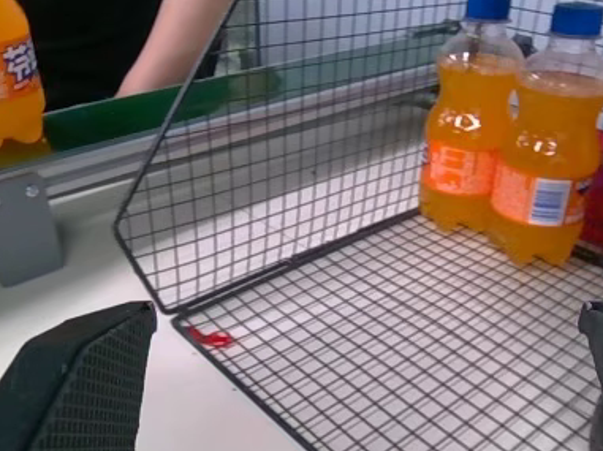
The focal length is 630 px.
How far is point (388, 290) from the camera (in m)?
0.395
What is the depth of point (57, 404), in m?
0.067
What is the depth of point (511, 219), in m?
0.401
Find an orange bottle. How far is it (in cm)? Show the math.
Position in the image: (480, 60)
Opposite edges: (437, 103), (510, 118)
Apparent span = √((510 - 437)² + (118 - 103)²) = 75 px
Actual span ≈ 5.0 cm
Distance = focal length · actual span / apparent span = 630 · 5.0 / 75 = 42.0 cm
